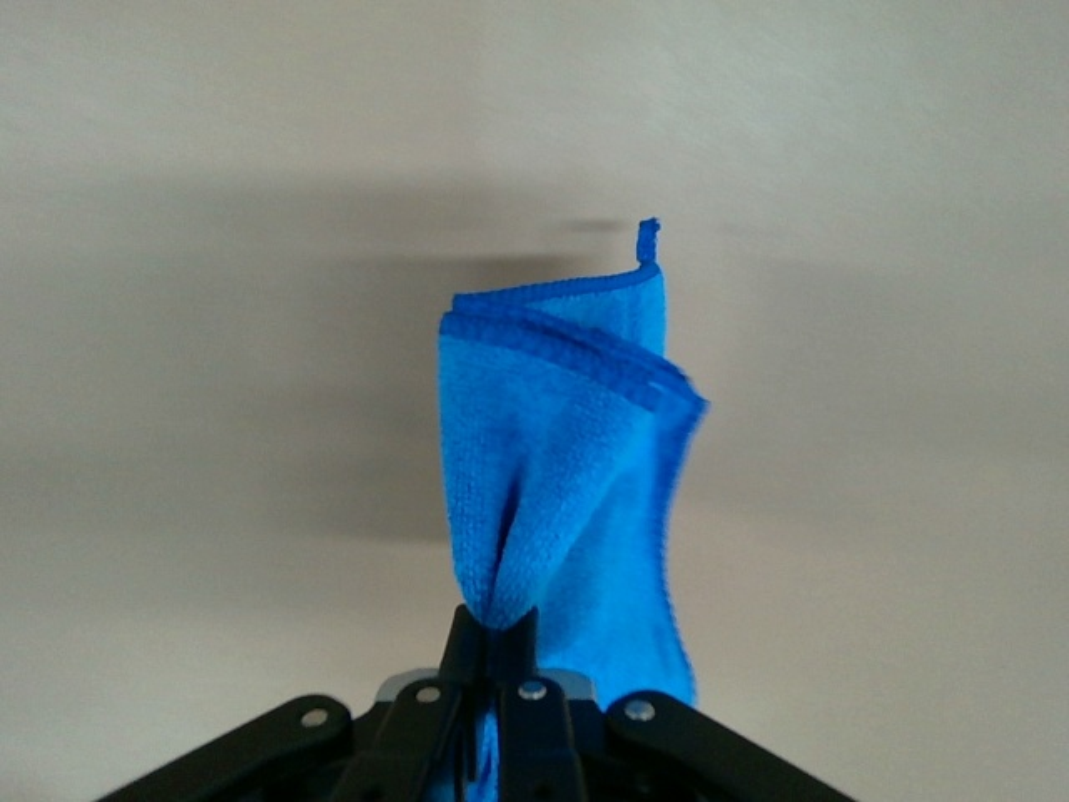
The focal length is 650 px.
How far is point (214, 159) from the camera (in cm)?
32.4
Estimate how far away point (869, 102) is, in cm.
30.4
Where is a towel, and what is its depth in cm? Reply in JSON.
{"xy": [570, 416], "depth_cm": 13.8}
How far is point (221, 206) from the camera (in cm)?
33.2
